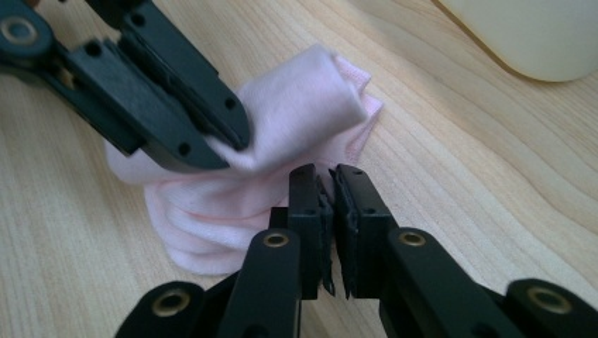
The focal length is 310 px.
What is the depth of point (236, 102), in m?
0.08
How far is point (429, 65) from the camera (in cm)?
14.7
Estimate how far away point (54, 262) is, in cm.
10.9
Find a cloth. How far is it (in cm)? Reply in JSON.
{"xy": [282, 111], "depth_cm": 8.0}
